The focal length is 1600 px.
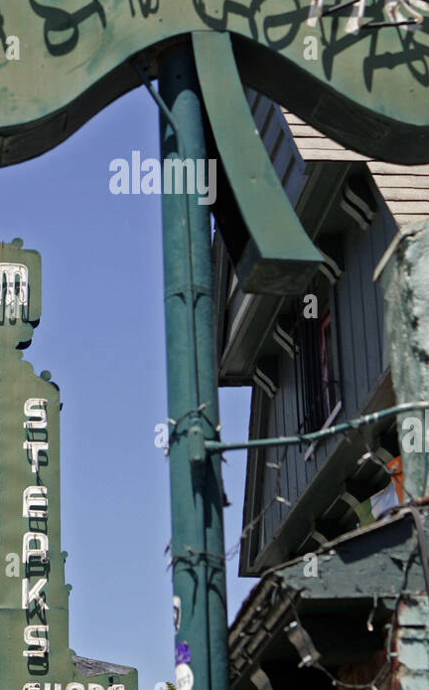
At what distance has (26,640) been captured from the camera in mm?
19301

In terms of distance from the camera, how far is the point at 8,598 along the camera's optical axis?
19445 millimetres

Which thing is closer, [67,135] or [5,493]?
[67,135]

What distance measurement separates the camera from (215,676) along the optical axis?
7.13 meters

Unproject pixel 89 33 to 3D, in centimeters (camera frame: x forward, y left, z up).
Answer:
(798, 63, 157)

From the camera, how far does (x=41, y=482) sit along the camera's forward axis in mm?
19937

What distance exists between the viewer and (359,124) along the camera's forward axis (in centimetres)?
842

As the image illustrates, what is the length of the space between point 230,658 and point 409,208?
5470 mm

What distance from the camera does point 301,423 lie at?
48.3ft

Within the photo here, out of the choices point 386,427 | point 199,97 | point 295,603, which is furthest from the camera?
point 386,427

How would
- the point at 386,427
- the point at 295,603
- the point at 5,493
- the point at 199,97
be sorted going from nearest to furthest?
the point at 295,603 → the point at 199,97 → the point at 386,427 → the point at 5,493

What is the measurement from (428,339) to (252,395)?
9.48 metres

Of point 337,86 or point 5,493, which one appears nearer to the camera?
point 337,86

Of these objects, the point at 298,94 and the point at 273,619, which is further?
the point at 298,94

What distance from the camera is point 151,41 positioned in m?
8.00

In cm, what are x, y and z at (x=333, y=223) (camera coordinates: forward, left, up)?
(1380, -102, 105)

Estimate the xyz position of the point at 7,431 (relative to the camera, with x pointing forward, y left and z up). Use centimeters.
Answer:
(1997, 257, -106)

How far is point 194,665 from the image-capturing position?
7117 mm

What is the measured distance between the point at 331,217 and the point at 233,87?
19.1 ft

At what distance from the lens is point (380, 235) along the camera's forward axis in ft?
41.9

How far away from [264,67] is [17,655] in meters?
12.4

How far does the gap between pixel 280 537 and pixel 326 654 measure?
7403mm

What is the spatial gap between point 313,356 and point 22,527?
6.48m
